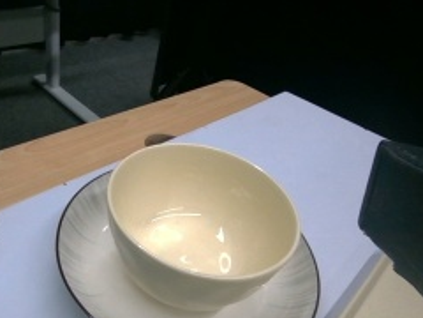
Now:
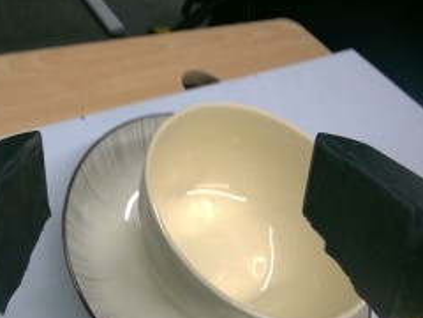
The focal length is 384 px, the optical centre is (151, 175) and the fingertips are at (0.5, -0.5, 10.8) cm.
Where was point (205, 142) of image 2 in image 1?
[157, 175]
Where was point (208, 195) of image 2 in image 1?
[171, 218]
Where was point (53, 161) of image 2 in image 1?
[45, 221]
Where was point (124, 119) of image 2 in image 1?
[96, 175]
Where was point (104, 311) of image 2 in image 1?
[102, 316]
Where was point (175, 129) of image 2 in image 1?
[129, 168]
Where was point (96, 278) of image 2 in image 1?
[92, 294]
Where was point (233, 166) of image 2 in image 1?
[184, 190]
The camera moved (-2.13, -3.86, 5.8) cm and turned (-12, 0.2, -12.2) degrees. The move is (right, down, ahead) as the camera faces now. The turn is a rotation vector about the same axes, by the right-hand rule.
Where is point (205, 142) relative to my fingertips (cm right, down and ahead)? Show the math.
In image 1: (157, 175)
Lens distortion: small
Without the rotation = (157, 175) rotated by (12, -0.2, 12.2) degrees = (164, 95)
Parallax in y = 95 - 142 = -47 px
Pixels from centre = 95 - 175 = -80 px
Depth = (focal length * move down - pixels from centre * move ahead) / parallax = (384 * (-3.86) - (-80) * 5.8) / (-47) = (-1482.24 - (-464)) / (-47) = -1018.24 / (-47) = 21.7 cm
Right of the camera = (x - centre x) * depth / focal length = (205 - 151) * 21.7 / 384 = 3.1 cm
Down from the camera = (y - centre y) * depth / focal length = (142 - 175) * 21.7 / 384 = -1.9 cm
From the fingertips = (right, down, depth) - fingertips = (3.1, -1.9, 21.7) - (0.5, -0.5, 10.8) = (2.6, -1.4, 10.9) cm
Is that point where the fingertips would close? no
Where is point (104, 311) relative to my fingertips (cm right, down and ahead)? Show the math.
In image 1: (102, 316)
Lens distortion: small
Without the rotation = (102, 316) rotated by (12, -0.2, 12.2) degrees = (84, 218)
Parallax in y = 218 - 311 = -93 px
Pixels from centre = 218 - 175 = 43 px
Depth = (focal length * move down - pixels from centre * move ahead) / parallax = (384 * (-3.86) - 43 * 5.8) / (-93) = (-1482.24 - 249.4) / (-93) = -1731.64 / (-93) = 18.6 cm
Right of the camera = (x - centre x) * depth / focal length = (104 - 151) * 18.6 / 384 = -2.3 cm
Down from the camera = (y - centre y) * depth / focal length = (311 - 175) * 18.6 / 384 = 6.6 cm
From the fingertips = (right, down, depth) - fingertips = (-2.3, 6.6, 18.6) - (0.5, -0.5, 10.8) = (-2.8, 7.1, 7.8) cm
Is that point where the fingertips would close? no
